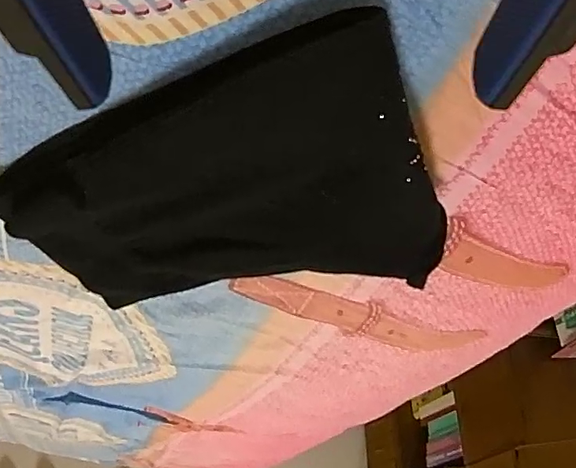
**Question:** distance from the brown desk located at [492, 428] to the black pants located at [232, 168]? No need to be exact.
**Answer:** The black pants located at [232, 168] lie at a distance from the brown desk located at [492, 428] of about 1746 mm.

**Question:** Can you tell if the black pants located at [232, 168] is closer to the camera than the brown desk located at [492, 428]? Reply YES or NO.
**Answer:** YES

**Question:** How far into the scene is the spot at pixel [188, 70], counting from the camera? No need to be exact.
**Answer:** Judging by eye, the spot at pixel [188, 70] is 259 mm from the camera.

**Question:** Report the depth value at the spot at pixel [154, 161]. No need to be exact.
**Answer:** The distance between the lens and the spot at pixel [154, 161] is 272 mm.

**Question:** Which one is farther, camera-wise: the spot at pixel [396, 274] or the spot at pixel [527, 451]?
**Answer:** Seen from the camera, of the spot at pixel [396, 274] and the spot at pixel [527, 451] the further one is the spot at pixel [527, 451].

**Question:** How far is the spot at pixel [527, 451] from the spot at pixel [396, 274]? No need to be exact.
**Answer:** Between the spot at pixel [527, 451] and the spot at pixel [396, 274], the distance is 1588 mm.

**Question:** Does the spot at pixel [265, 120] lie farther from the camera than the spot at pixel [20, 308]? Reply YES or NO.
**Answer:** NO

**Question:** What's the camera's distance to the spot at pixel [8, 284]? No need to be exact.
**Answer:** From the viewpoint of this photo, the spot at pixel [8, 284] is 438 mm away.

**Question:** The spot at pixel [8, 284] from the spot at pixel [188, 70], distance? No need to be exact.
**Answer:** As the crow flies, the spot at pixel [8, 284] to the spot at pixel [188, 70] is 328 mm.

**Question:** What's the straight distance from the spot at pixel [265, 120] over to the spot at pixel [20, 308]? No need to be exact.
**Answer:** From the spot at pixel [265, 120] to the spot at pixel [20, 308] it is 392 mm.

